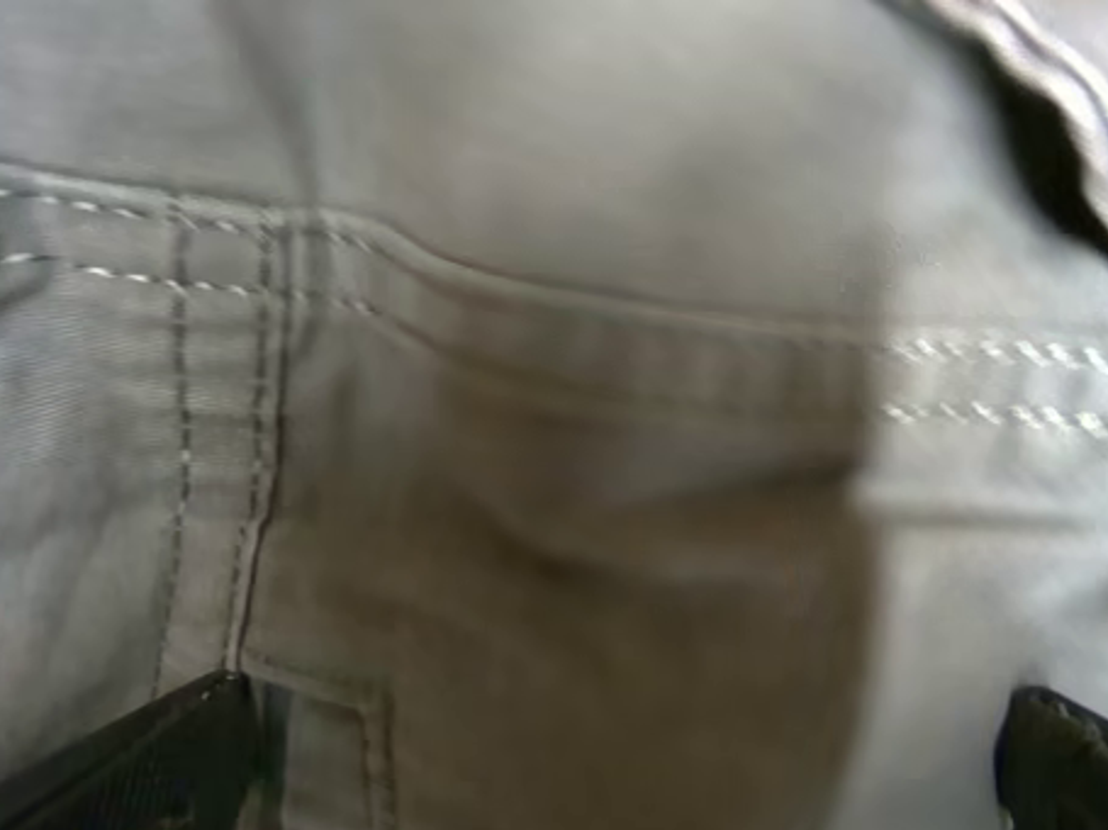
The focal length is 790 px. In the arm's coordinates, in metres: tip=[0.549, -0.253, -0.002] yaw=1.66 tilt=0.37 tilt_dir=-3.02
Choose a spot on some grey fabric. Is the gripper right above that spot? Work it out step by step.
Grey fabric: pixel (507, 366)
Going straight down, the gripper lands at: (624, 704)
Offset right in the image ≈ -0.015 m
Offset up in the image ≈ 0.043 m
Image right, in the arm's axes = (cos(yaw), sin(yaw)) = (cos(1.66), sin(1.66)) = (-0.089, 0.996)
Image up, in the arm's axes = (-sin(yaw), cos(yaw)) = (-0.996, -0.089)
Move = offset right * image right + offset up * image up = -0.015 * (-0.089, 0.996) + 0.043 * (-0.996, -0.089) = (-0.041, -0.019) m
Goal = tip + move = (0.549, -0.253) + (-0.041, -0.019) = (0.508, -0.272) m
Distance to move = sqrt((-0.041)^2 + (-0.019)^2) = 0.045 m
Lined up (within 0.02 m)? 0.045 >= 0.02, so no
